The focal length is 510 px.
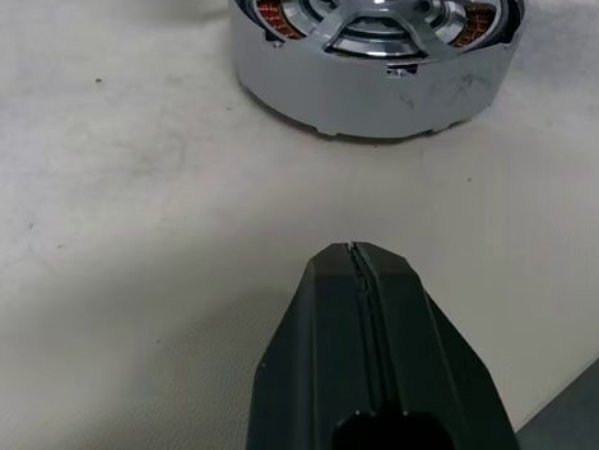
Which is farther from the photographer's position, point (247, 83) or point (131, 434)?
point (247, 83)

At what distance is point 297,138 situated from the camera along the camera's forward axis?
0.156m

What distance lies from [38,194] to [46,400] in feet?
0.202

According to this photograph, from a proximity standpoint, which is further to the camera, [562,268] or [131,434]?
[562,268]

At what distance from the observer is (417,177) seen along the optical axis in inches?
5.77

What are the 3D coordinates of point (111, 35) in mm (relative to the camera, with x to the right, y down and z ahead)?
(-71, -72, 189)

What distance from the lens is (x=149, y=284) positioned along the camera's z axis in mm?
121

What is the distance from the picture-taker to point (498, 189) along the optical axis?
0.473ft

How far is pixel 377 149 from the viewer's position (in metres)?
0.154

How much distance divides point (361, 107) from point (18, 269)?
0.327ft

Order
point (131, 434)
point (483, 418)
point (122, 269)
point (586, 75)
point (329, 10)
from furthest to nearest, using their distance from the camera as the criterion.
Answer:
point (586, 75), point (329, 10), point (122, 269), point (131, 434), point (483, 418)

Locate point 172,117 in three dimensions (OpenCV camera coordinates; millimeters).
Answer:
(-41, -34, 161)

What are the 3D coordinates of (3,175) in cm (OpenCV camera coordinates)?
(-8.5, -1.4, 14.4)

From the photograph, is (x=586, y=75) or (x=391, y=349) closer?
(x=391, y=349)

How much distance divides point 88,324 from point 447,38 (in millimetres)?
125

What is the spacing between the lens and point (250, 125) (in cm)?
16.0

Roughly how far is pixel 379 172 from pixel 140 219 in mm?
68

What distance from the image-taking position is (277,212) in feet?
0.450

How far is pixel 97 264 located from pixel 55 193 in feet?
0.099

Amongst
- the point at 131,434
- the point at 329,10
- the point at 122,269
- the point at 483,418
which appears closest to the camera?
the point at 483,418

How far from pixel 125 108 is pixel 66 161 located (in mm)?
27

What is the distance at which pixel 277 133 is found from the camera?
0.518ft

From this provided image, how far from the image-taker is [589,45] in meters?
0.191
